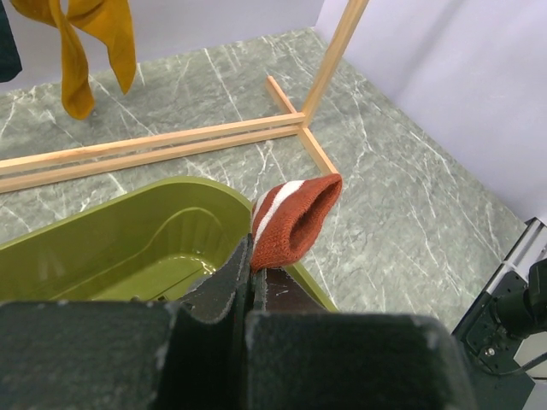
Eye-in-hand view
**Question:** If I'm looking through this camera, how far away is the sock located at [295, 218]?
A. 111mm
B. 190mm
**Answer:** A

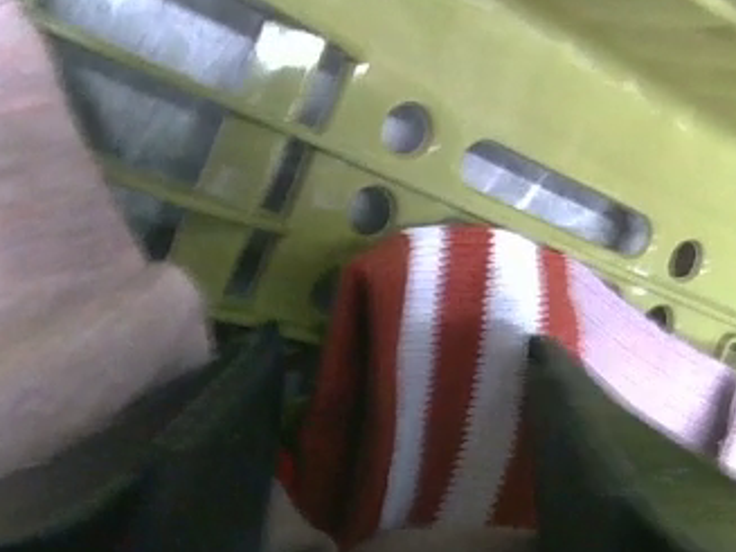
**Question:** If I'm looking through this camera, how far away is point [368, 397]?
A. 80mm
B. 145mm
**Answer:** B

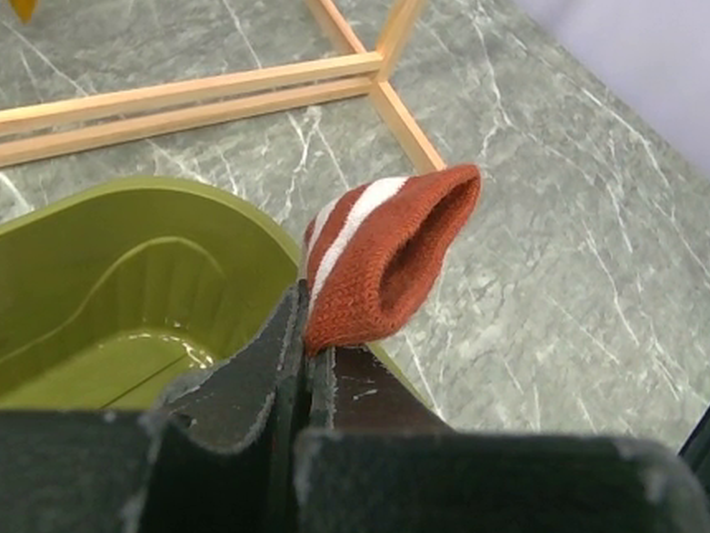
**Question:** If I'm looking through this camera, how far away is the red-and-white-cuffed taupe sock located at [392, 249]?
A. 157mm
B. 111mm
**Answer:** B

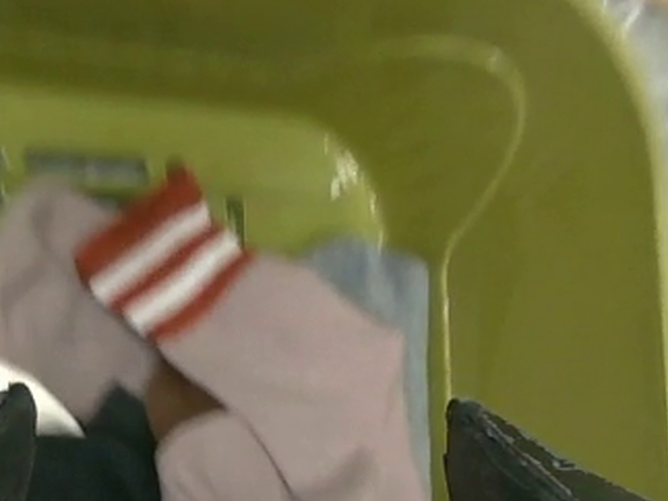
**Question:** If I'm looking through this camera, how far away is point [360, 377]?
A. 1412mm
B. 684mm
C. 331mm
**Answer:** C

